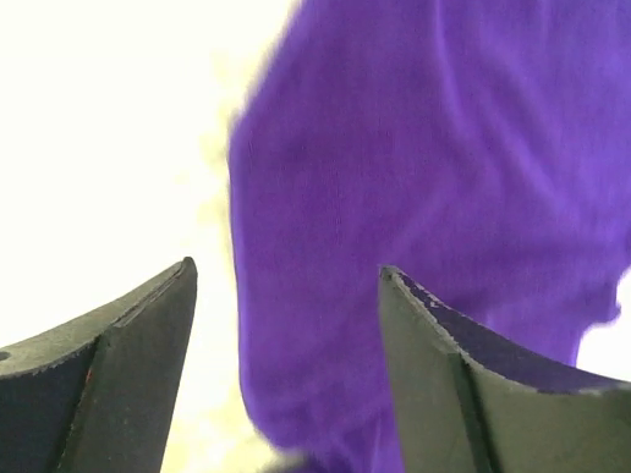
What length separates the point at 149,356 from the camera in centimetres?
10.9

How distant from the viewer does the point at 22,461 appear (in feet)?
0.210

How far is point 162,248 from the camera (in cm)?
25.6

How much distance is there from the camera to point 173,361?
128 mm

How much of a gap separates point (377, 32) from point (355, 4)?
0.018 metres

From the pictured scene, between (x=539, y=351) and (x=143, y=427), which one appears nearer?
(x=143, y=427)

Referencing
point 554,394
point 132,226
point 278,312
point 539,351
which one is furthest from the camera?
point 539,351

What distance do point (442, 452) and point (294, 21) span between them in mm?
206

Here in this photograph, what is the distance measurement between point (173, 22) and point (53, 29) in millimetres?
52

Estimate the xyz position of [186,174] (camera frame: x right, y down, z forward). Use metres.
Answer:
(-0.066, -0.032, 0.244)

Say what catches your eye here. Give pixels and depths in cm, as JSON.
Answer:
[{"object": "towel", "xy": [466, 141], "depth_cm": 27.7}]

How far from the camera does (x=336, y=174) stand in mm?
262

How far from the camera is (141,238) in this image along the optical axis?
0.822 feet

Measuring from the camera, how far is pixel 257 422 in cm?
31.8

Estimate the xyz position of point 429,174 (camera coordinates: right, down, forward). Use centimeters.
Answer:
(6.6, -3.6, 27.7)

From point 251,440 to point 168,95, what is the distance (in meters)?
0.227

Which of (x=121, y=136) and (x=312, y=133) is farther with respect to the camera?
(x=312, y=133)

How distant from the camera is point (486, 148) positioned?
28.3 centimetres
